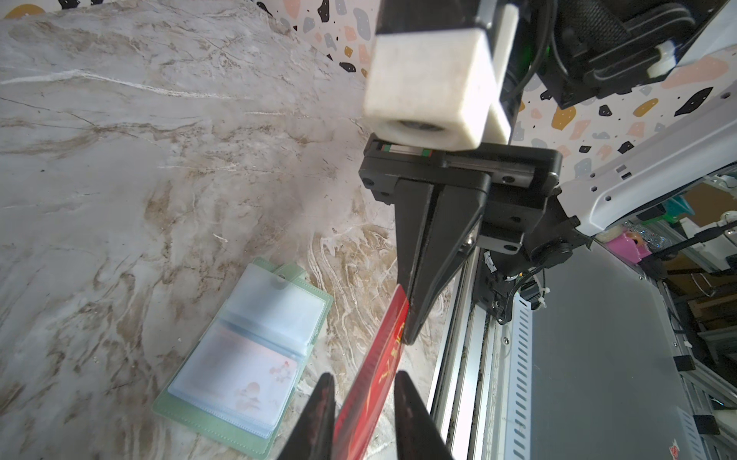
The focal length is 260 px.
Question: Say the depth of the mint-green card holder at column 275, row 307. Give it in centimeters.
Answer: About 28.0 centimeters

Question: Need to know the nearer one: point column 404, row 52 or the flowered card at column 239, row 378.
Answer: Point column 404, row 52

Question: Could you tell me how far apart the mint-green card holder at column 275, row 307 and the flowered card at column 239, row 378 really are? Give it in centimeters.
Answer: About 6.9 centimeters

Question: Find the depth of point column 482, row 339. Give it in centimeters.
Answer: About 38.8 centimeters

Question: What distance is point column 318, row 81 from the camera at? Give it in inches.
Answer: About 21.2 inches

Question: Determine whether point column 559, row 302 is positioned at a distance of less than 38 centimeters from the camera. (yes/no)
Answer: No

